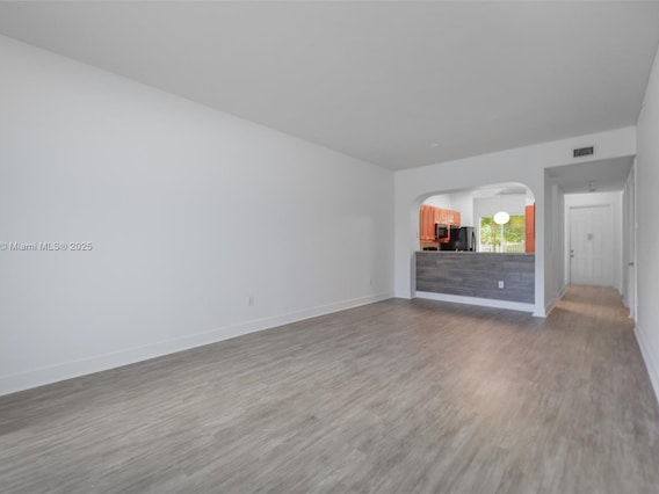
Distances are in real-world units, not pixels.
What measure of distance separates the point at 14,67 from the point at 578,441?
4632mm

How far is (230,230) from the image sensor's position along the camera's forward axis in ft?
12.3

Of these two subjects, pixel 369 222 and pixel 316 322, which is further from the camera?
pixel 369 222

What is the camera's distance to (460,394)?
2426 millimetres

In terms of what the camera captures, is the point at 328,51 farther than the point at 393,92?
No

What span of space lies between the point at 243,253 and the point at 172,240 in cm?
88

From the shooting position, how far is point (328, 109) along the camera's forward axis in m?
3.66

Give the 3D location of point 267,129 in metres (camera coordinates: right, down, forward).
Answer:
(-0.85, -1.58, 4.19)

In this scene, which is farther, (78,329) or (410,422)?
(78,329)

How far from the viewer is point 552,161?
490 centimetres

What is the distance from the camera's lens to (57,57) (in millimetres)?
2503

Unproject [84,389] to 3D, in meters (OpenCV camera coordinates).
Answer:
(-1.95, 1.13, 2.40)

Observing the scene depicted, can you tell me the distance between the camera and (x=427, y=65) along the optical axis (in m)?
2.76

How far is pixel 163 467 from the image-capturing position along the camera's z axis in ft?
5.17

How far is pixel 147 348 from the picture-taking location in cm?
304

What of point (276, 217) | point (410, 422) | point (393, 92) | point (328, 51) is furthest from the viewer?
point (276, 217)

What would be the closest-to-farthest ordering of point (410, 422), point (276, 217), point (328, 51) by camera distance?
point (410, 422) → point (328, 51) → point (276, 217)

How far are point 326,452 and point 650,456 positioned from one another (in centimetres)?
173

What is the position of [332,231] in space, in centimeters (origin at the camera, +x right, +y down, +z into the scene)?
(3, -26, 520)

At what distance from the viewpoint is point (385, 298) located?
21.2 feet

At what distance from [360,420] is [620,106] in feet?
14.2

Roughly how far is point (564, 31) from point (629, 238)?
4.93 meters

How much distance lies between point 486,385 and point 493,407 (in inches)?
14.5
